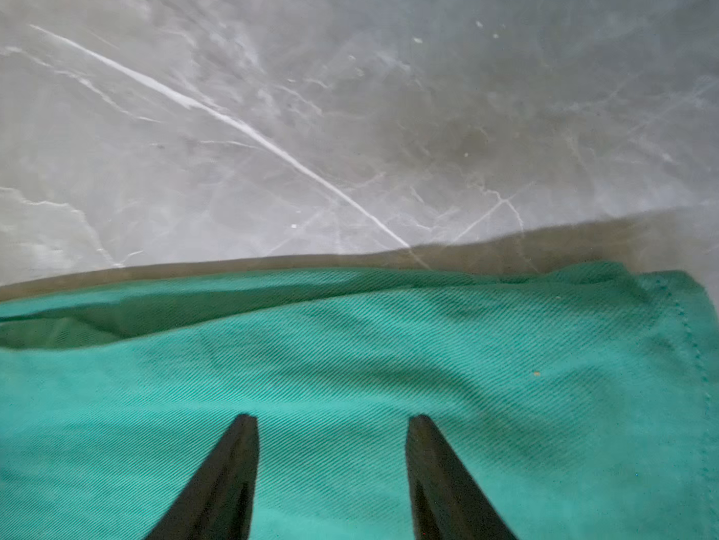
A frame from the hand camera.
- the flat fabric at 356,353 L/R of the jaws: Right
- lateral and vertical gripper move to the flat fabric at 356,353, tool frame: Right: 1.7 cm / down: 4.1 cm
